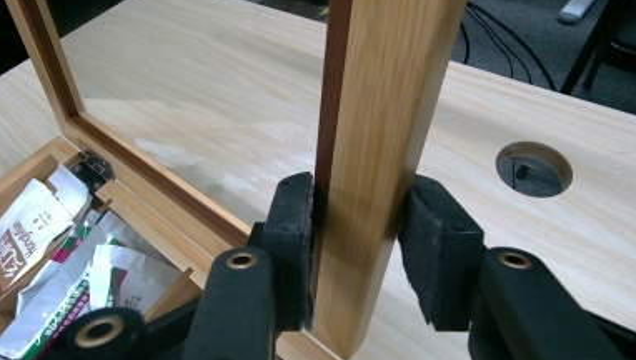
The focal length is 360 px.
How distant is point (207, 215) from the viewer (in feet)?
0.540

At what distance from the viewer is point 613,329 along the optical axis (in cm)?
6.0

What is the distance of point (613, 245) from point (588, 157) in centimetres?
7.0

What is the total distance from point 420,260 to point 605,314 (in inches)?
7.25

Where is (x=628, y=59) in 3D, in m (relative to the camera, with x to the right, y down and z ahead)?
(0.567, -0.221, 0.645)

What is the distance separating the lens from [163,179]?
0.180m

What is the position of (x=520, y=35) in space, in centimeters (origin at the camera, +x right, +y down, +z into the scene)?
(73.8, -52.5, 129.6)

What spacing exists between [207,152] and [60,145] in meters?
0.106

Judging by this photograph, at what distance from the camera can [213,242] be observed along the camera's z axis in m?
0.162

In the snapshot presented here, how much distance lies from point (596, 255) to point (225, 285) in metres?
0.241

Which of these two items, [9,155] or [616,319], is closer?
[616,319]

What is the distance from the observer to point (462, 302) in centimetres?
7.6

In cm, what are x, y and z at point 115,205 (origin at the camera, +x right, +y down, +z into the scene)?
(-10.8, 1.4, 19.4)

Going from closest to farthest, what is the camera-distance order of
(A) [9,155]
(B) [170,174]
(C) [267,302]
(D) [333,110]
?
1. (C) [267,302]
2. (D) [333,110]
3. (B) [170,174]
4. (A) [9,155]

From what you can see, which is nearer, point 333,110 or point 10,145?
point 333,110

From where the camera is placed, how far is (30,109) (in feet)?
1.268

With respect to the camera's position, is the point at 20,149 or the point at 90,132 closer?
the point at 90,132

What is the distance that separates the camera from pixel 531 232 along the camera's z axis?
22.9 centimetres

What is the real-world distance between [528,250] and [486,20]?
1.427 meters

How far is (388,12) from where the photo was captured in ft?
0.208

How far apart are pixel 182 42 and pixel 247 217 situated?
10.41 inches

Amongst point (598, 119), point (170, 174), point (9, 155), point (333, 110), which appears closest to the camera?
point (333, 110)

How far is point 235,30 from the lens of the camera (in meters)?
0.418
